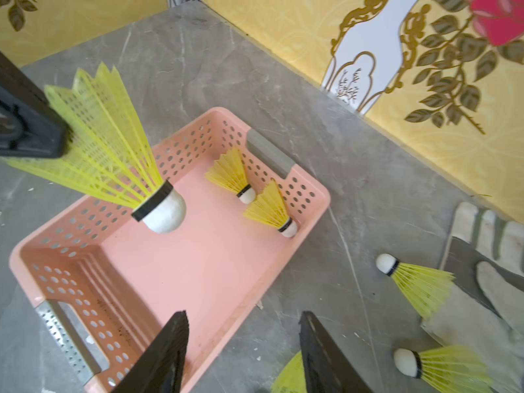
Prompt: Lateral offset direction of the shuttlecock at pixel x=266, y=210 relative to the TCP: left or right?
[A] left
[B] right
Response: B

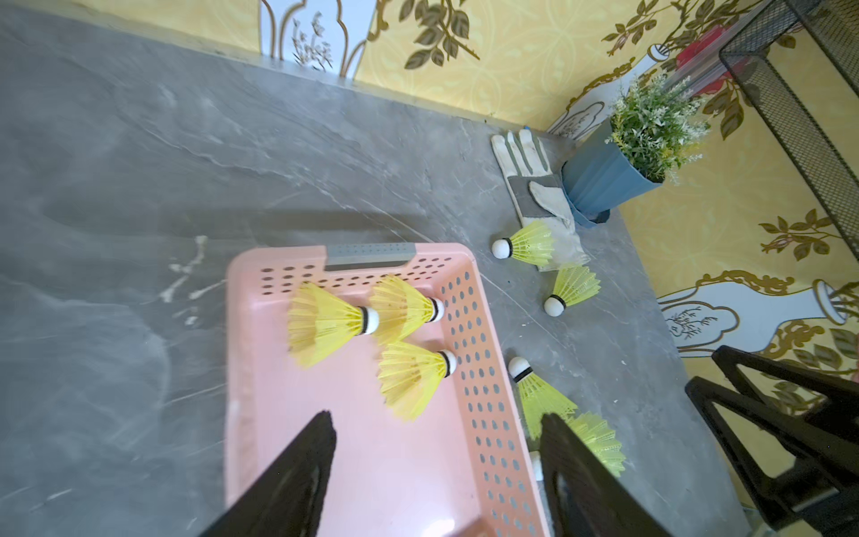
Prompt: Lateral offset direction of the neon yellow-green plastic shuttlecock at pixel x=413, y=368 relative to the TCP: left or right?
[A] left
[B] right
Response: A

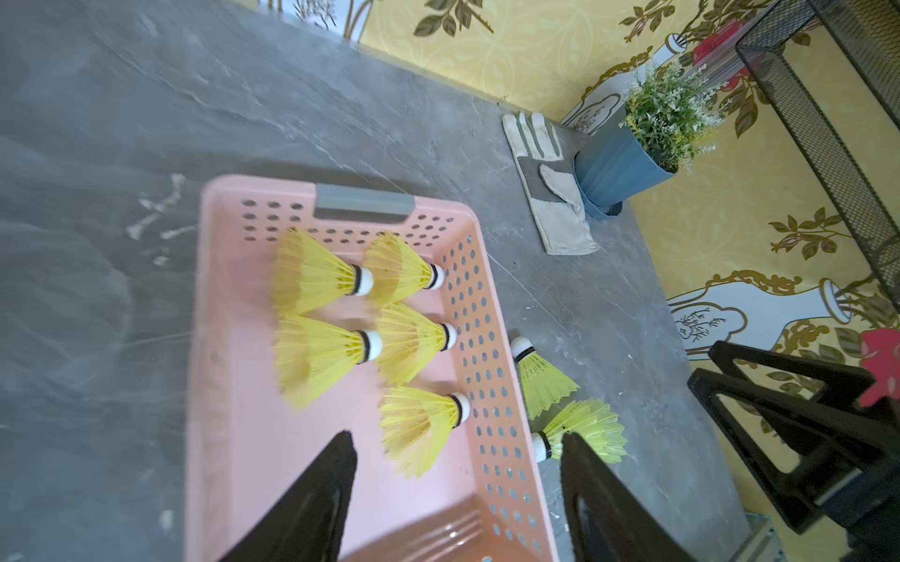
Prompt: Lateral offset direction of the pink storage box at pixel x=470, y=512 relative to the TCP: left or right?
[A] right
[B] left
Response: A

